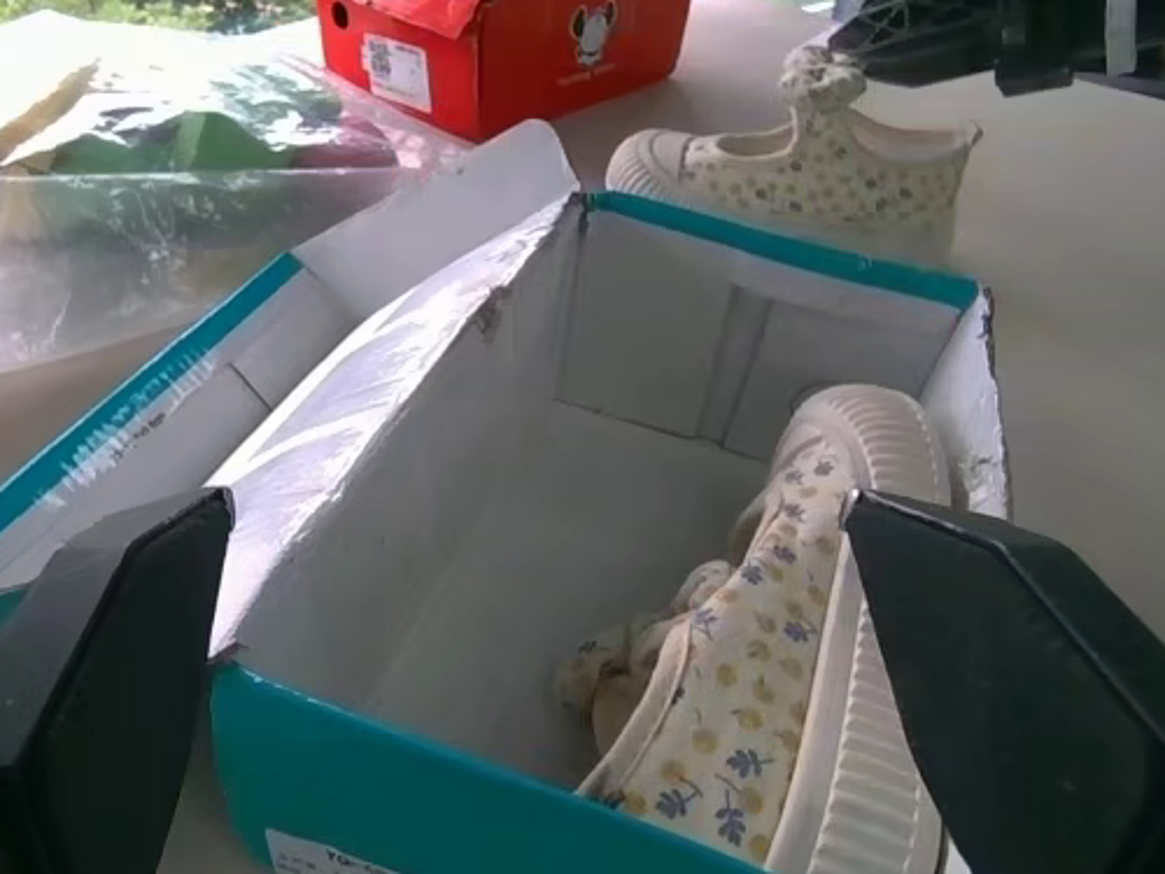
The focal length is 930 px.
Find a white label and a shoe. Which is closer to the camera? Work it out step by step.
White label: pixel (397, 66), depth ≈ 45.7 cm
Shoe: pixel (742, 707), depth ≈ 18.6 cm
Depths: 18.6 < 45.7
Closer: shoe
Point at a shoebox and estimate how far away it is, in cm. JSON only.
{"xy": [469, 54], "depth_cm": 43.3}
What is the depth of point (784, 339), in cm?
29.3
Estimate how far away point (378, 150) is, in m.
0.37
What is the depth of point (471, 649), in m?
0.26
